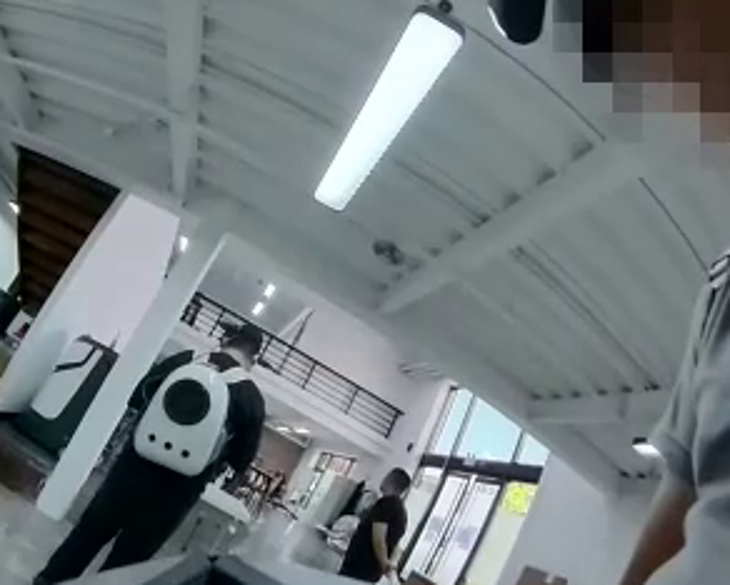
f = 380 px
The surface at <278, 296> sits 15.6 feet from the camera.
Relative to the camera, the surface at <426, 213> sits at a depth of 8.3 feet.
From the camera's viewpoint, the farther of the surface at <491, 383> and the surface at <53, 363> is the surface at <491, 383>.
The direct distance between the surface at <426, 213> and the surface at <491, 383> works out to 6.3 feet.
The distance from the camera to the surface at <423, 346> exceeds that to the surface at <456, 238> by 3.0 feet.
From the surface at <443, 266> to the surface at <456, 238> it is 0.6 feet.
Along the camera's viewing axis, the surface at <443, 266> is 8.8 feet out.
